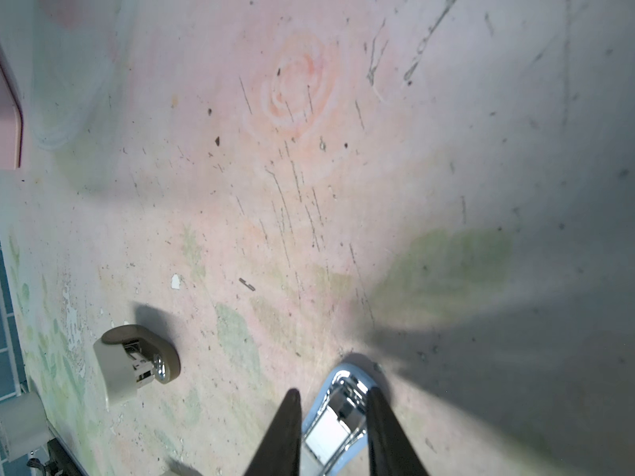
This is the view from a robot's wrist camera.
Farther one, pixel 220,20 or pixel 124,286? pixel 124,286
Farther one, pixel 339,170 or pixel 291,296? pixel 291,296
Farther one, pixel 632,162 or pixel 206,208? pixel 206,208
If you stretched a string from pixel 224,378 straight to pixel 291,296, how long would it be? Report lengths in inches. 3 inches
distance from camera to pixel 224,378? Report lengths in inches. 7 inches
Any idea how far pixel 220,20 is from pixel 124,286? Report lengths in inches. 8 inches
